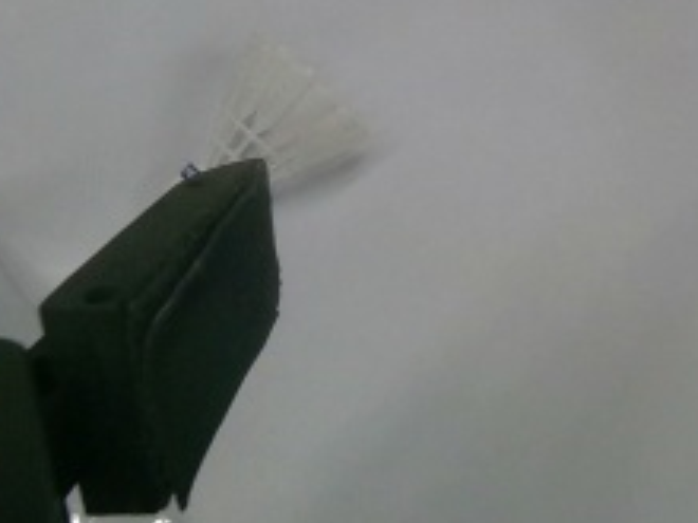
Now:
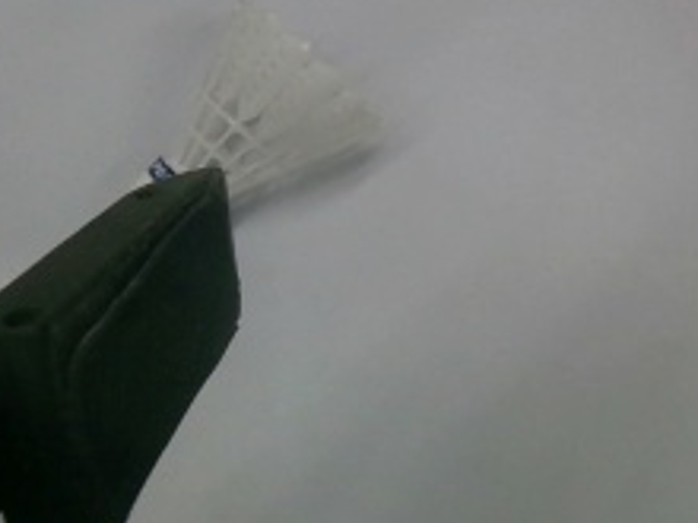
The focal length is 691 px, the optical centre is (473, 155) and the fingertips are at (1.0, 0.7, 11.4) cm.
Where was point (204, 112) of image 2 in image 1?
[227, 125]
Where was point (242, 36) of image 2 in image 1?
[258, 65]
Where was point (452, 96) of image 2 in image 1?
[426, 110]
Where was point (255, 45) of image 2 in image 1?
[268, 72]
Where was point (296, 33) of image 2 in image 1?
[300, 60]
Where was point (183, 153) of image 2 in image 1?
[209, 159]
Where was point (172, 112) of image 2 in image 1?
[197, 126]
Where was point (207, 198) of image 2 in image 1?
[254, 187]
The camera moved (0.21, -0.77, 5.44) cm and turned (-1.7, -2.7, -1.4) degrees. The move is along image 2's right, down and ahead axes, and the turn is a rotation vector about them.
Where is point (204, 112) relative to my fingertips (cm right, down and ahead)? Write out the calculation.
Match in image 1: (227, 125)
Lens distortion: small
Without the rotation = (227, 125) rotated by (1.7, 2.7, 1.4) degrees = (264, 100)
Parallax in x = 264 − 204 = 60 px
Pixels from centre = 264 − 473 = -209 px
Depth = (focal length × move right − pixels from centre × move ahead) ÷ parallax = (691 × 0.21 − (-209) × 5.44) ÷ 60 = (145.11 − (-1136.96)) ÷ 60 = 1282.07 ÷ 60 = 21.4 cm
Right of the camera = (x − centre x) × depth ÷ focal length = (204 − 473) × 21.4 ÷ 691 = -8.3 cm
Down from the camera = (y − centre y) × depth ÷ focal length = (112 − 155) × 21.4 ÷ 691 = -1.3 cm
From the fingertips = (right, down, depth) − fingertips = (-8.3, -1.3, 21.4) − (1.0, 0.7, 11.4) = (-9.3, -2.0, 10.0) cm
If I closed now, would that point be between the fingertips? no
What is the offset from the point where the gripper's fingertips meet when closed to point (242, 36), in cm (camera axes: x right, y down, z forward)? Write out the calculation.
Match in image 1: (258, 65)
Lens distortion: small
Without the rotation = (258, 65) rotated by (1.7, 2.7, 1.4) degrees = (295, 41)
Parallax in x = 295 − 242 = 53 px
Pixels from centre = 295 − 473 = -178 px
Depth = (focal length × move right − pixels from centre × move ahead) ÷ parallax = (691 × 0.21 − (-178) × 5.44) ÷ 53 = (145.11 − (-968.32)) ÷ 53 = 1113.43 ÷ 53 = 21.0 cm
Right of the camera = (x − centre x) × depth ÷ focal length = (242 − 473) × 21.0 ÷ 691 = -7.0 cm
Down from the camera = (y − centre y) × depth ÷ focal length = (36 − 155) × 21.0 ÷ 691 = -3.6 cm
From the fingertips = (right, down, depth) − fingertips = (-7.0, -3.6, 21.0) − (1.0, 0.7, 11.4) = (-8.0, -4.3, 9.6) cm
If I closed now, would that point be between the fingertips? no
